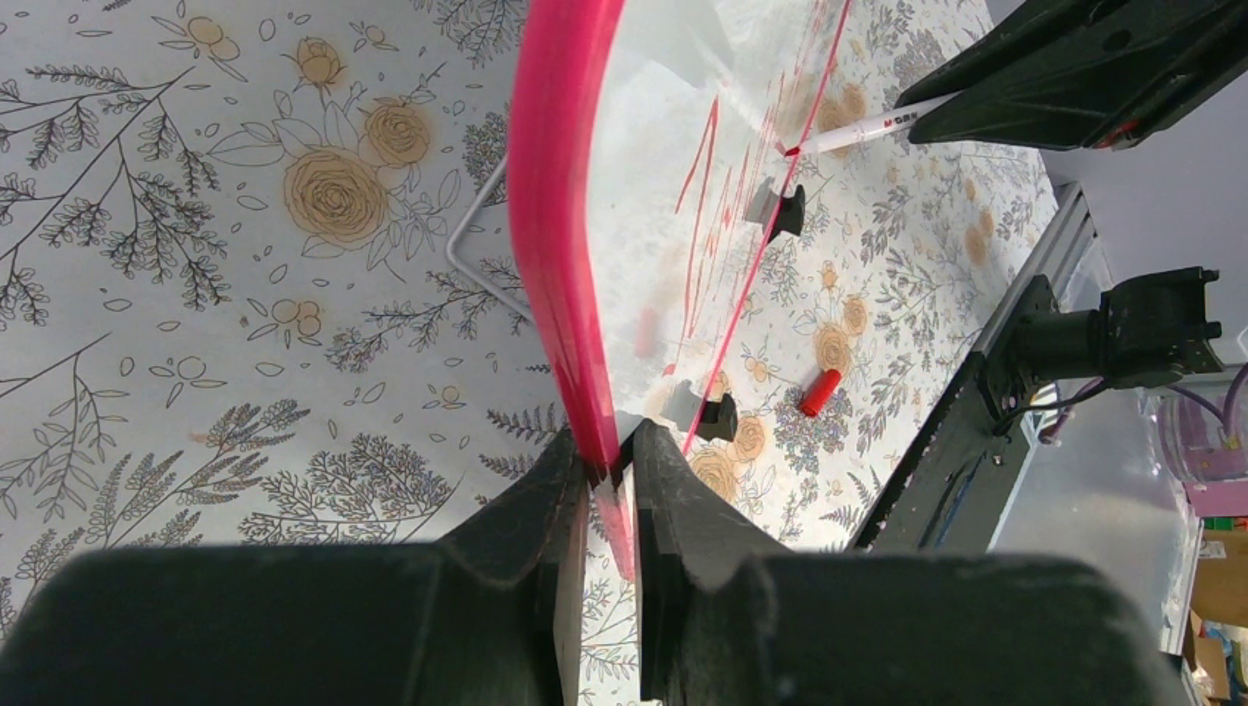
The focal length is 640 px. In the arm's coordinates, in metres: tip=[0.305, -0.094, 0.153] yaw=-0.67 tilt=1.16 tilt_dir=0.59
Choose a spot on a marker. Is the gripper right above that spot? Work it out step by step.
Marker: at (895, 121)
Going straight down, the gripper lands at: (423, 455)
Gap right in the image ≈ 0.163 m
Gap up in the image ≈ 0.149 m
Image right, in the arm's axes = (cos(yaw), sin(yaw)) = (cos(-0.67), sin(-0.67)) = (0.784, -0.621)
Image up, in the arm's axes = (-sin(yaw), cos(yaw)) = (0.621, 0.784)
Move = gap right · image right + gap up · image up = 0.163 · (0.784, -0.621) + 0.149 · (0.621, 0.784) = (0.220, 0.016) m
New position = tip + move = (0.305, -0.094) + (0.220, 0.016) = (0.525, -0.078) m
Length of the move = √(0.220² + 0.016²) = 0.221 m
Lined up (within 0.02 m)? 0.221 ≥ 0.02, so no
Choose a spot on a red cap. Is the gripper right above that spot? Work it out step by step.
Red cap: at (820, 390)
Going straight down, the gripper lands at: (423, 455)
Gap right in the image ≈ 0.258 m
Gap up in the image ≈ 0.048 m
Image right, in the arm's axes = (cos(yaw), sin(yaw)) = (cos(-0.67), sin(-0.67)) = (0.784, -0.621)
Image up, in the arm's axes = (-sin(yaw), cos(yaw)) = (0.621, 0.784)
Move = gap right · image right + gap up · image up = 0.258 · (0.784, -0.621) + 0.048 · (0.621, 0.784) = (0.232, -0.123) m
New position = tip + move = (0.305, -0.094) + (0.232, -0.123) = (0.537, -0.217) m
Length of the move = √(0.232² + (-0.123)²) = 0.263 m
Lined up (within 0.02 m)? 0.263 ≥ 0.02, so no
